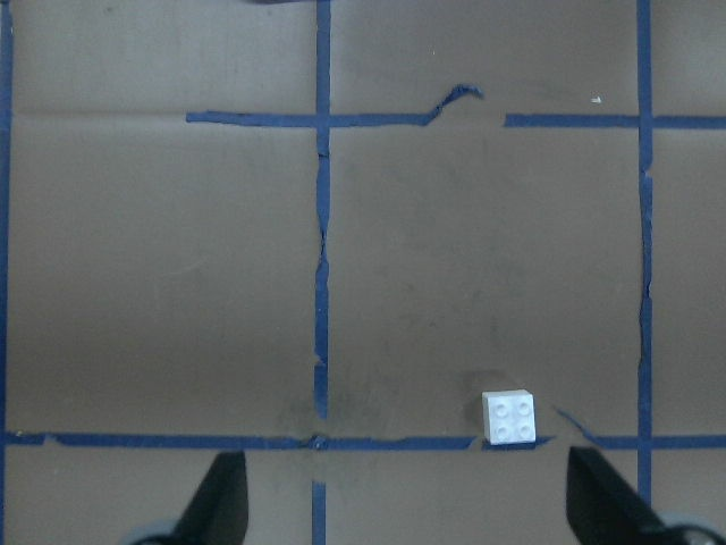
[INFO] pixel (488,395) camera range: 377 millimetres.
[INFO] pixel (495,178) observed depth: 390 millimetres.
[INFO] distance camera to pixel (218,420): 388 millimetres.
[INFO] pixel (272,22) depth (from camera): 392 millimetres.
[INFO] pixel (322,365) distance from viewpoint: 389 millimetres.
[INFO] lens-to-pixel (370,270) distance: 390 millimetres.
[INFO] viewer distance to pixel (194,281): 390 millimetres.
